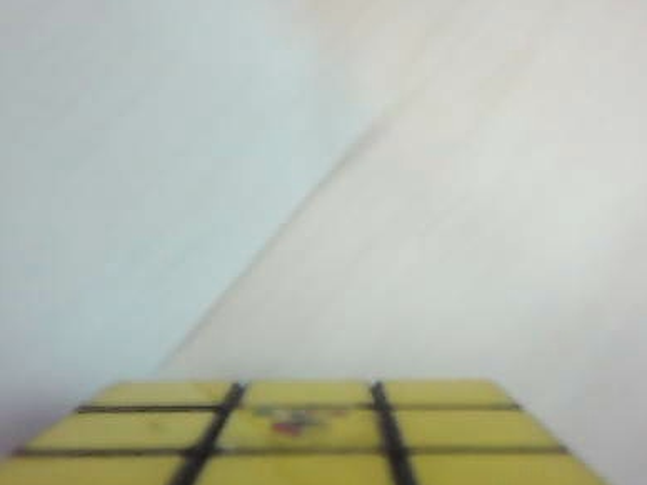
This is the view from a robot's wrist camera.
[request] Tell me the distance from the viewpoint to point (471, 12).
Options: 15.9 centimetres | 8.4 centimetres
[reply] 15.9 centimetres
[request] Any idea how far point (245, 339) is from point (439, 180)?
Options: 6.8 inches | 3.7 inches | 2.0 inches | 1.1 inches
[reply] 2.0 inches
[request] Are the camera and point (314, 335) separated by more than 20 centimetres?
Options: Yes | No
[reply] No
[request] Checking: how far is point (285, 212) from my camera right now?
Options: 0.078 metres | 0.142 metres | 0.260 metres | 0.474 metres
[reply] 0.142 metres
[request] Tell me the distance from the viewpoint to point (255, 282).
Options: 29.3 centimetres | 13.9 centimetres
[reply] 13.9 centimetres
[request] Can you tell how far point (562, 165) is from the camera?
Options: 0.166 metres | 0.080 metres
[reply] 0.166 metres
